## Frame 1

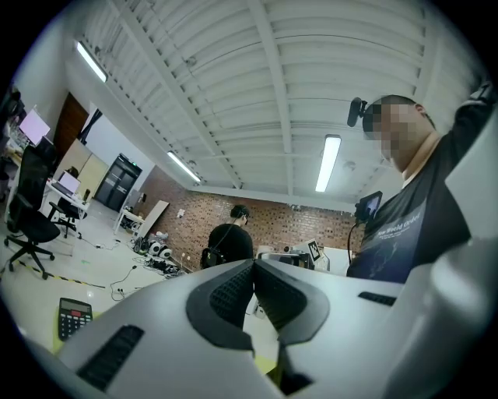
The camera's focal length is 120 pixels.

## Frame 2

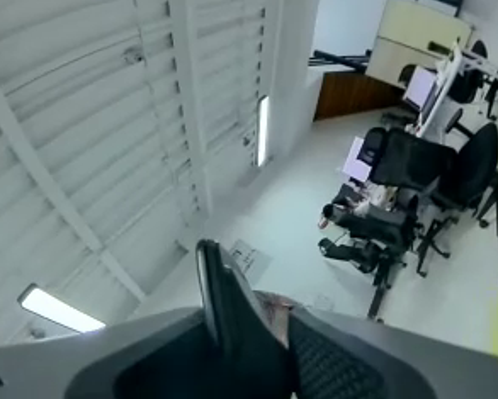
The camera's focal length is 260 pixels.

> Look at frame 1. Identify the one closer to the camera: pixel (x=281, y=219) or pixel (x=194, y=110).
pixel (x=194, y=110)
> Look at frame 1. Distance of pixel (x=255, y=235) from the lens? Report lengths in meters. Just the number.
2.71
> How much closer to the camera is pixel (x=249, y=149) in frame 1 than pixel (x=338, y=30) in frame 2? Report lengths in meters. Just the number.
3.88
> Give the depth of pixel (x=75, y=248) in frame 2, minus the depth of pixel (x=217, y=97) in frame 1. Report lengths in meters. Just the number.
0.77
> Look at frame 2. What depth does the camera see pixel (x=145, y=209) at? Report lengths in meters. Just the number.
2.83
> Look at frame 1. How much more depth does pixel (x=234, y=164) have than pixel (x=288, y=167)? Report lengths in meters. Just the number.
0.72
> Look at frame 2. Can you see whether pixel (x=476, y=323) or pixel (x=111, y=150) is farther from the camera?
pixel (x=111, y=150)
